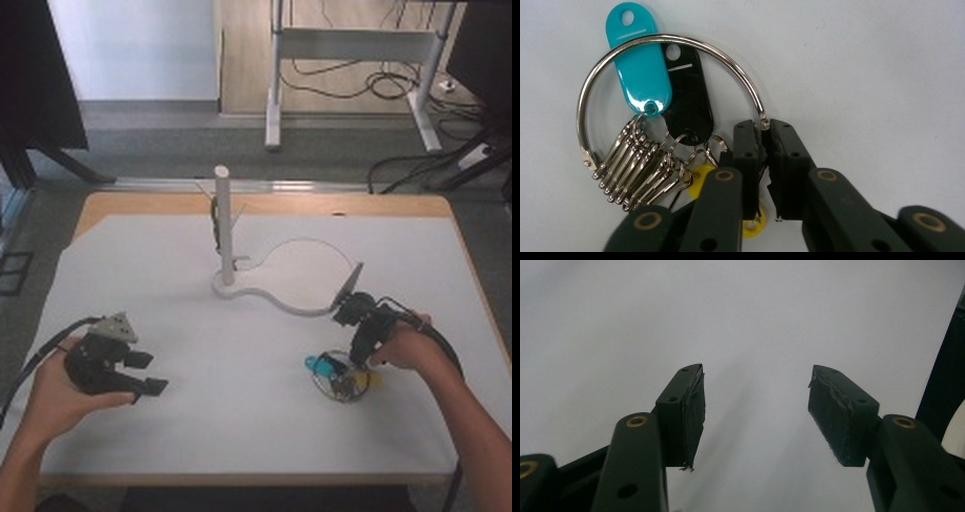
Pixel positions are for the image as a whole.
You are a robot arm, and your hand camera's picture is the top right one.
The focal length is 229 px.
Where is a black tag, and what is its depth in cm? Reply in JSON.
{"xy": [687, 97], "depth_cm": 10.0}
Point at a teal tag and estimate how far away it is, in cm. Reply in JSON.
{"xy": [638, 67], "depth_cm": 9.6}
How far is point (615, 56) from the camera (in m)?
0.094
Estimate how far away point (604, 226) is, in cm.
12.5
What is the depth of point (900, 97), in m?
0.103
